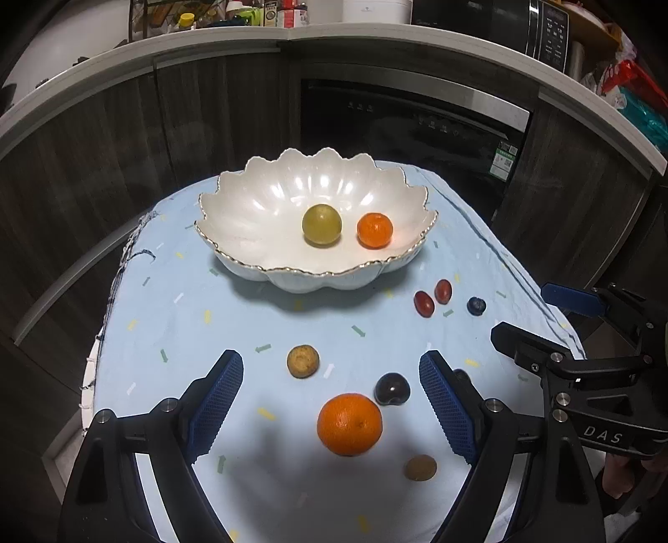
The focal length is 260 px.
(1) Range to the white bowl at [259, 217]? Answer in a sentence.
Solution: It's 342mm away.
(2) Can you tell how far the light blue tablecloth at [175, 317] is from the camera? Tell me briefly.
Solution: 237mm, roughly.
(3) Range to the surface at [427, 290]? Tell me briefly.
Solution: Approximately 279mm.
(4) Work out how far the surface at [505, 100] is from the camera's viewpoint. Answer in a sentence.
Solution: The surface at [505, 100] sits about 315mm away.
(5) From where this photo was taken, how far away is the surface at [208, 467]? Answer in a sentence.
Solution: The camera is 147mm from the surface at [208, 467].
(6) Checking: how far is the light blue tablecloth at [175, 317] from the white bowl at [259, 217]? Tell me briefly.
Solution: 178mm
(7) Depth reading at the surface at [444, 99]? Answer in a sentence.
Solution: It's roughly 395mm from the lens.
(8) Of the surface at [310, 166] and the surface at [156, 465], which one is farther from the camera? Answer in a sentence.
Solution: The surface at [310, 166], it's more distant.
